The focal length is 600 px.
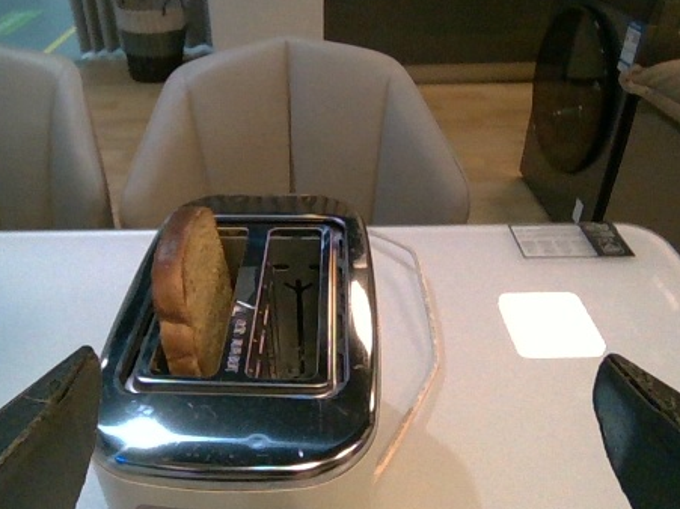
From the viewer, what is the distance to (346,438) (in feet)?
0.918

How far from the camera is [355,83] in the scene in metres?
0.907

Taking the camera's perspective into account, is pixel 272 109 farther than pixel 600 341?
Yes

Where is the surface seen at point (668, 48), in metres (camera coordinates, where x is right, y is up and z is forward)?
(0.892, 0.562, 1.672)

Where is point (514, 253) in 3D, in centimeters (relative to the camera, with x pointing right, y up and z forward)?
(21.3, 0.1, 75.2)

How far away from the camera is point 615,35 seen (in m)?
1.785

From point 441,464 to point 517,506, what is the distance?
0.064 meters

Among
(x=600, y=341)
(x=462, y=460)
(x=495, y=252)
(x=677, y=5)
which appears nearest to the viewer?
(x=462, y=460)

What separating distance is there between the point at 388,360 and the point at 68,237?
0.465 metres

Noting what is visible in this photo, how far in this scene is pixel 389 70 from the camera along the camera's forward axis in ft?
2.974

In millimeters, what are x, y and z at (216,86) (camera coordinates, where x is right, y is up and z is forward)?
(-185, 252, 881)

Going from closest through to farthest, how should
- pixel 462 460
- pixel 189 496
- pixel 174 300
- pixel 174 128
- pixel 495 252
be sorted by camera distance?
pixel 189 496
pixel 174 300
pixel 462 460
pixel 495 252
pixel 174 128

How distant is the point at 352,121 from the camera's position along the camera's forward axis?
0.917m

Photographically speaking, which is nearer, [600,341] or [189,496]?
[189,496]

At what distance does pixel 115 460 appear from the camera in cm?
27.6

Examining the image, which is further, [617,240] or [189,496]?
[617,240]

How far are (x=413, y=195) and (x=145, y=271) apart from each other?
562mm

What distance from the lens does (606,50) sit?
1.830 meters

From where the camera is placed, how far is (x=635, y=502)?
9.5 cm

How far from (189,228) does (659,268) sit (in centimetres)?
60.5

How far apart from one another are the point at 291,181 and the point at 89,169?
30.8cm

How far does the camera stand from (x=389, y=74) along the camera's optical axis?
90.3 cm

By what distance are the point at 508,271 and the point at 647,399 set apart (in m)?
0.649
